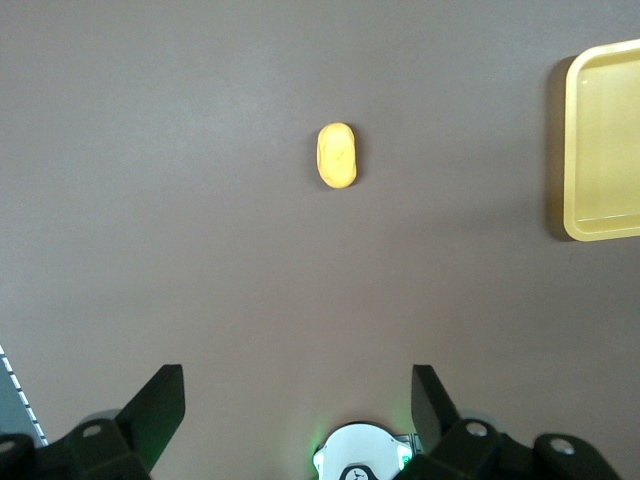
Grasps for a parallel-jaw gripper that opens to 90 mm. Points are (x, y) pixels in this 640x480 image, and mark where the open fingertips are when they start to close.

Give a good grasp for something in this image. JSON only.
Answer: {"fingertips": [[311, 155], [362, 156]]}

